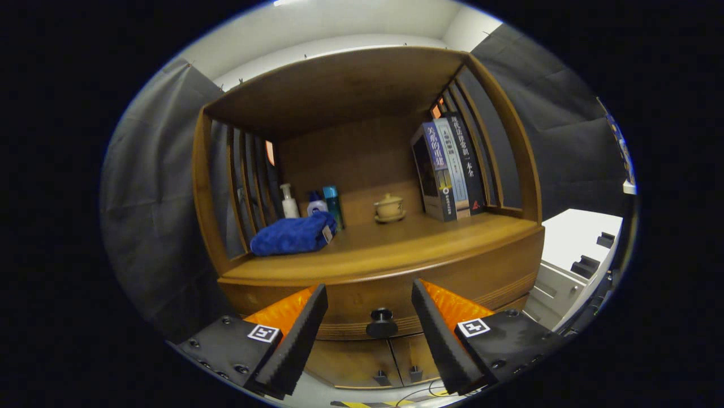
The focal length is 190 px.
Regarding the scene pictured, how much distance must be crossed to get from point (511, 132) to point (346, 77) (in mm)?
357

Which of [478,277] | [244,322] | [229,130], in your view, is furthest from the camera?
[229,130]

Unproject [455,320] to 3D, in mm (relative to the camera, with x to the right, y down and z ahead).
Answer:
(49, 69, 77)

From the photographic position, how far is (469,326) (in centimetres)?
6.2

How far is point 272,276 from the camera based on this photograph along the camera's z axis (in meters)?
0.257

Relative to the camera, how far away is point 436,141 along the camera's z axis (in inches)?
14.43

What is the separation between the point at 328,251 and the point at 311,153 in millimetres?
422

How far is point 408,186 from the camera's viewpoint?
0.594 m

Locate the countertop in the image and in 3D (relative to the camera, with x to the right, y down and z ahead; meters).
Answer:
[396,241], at (0.053, 0.062, 0.334)

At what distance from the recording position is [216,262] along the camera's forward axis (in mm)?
252

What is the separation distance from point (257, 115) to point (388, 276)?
0.517 m

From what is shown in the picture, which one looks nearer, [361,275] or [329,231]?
[361,275]

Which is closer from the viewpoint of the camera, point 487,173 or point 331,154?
point 487,173

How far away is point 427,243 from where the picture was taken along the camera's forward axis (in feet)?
0.912

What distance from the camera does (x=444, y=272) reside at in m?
0.209

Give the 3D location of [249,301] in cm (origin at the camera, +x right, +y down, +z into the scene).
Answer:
(-20.4, 17.8, 23.6)

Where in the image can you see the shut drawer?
[390,289]

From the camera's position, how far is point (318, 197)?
565 millimetres

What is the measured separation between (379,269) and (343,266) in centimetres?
6.2
